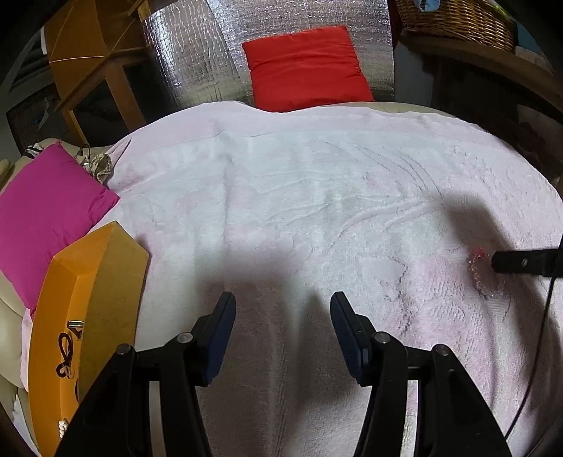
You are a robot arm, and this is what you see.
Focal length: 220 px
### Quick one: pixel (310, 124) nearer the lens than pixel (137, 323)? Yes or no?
no

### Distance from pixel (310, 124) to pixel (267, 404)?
approximately 43.3 cm

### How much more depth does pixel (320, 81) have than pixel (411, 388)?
approximately 45.2 cm

